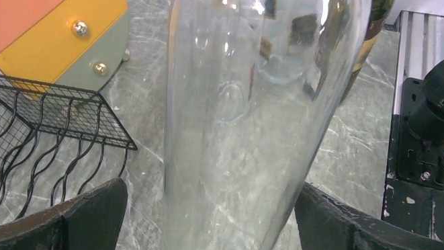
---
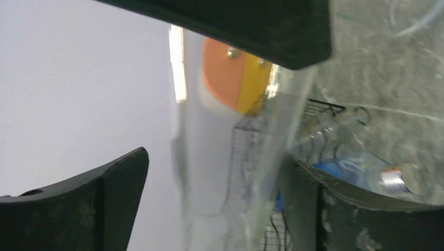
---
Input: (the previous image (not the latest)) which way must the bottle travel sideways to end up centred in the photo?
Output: left
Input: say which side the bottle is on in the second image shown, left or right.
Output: right
